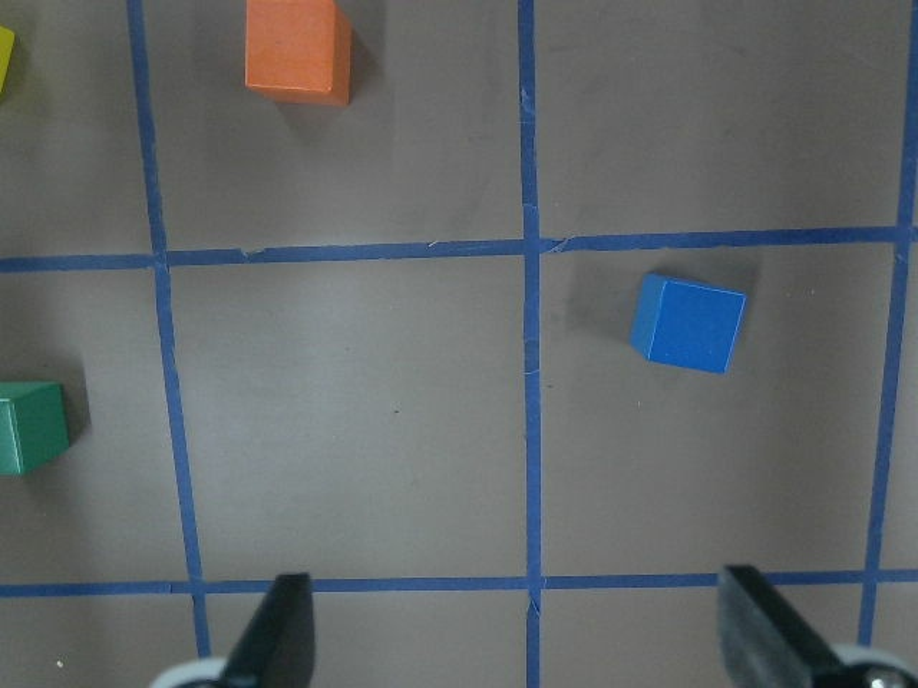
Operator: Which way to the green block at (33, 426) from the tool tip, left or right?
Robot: left
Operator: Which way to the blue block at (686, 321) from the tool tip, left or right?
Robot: right
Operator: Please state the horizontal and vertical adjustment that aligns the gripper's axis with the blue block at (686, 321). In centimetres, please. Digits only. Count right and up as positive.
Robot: 11.8, 4.5
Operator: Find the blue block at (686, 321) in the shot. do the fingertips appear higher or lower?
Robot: lower
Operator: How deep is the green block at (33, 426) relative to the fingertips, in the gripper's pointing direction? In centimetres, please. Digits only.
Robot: 26.9
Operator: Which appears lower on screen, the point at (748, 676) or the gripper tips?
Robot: the point at (748, 676)
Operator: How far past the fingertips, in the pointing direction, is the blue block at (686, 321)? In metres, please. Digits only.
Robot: 0.236
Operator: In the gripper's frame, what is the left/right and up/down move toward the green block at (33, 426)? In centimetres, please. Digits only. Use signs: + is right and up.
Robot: -29.1, -2.6
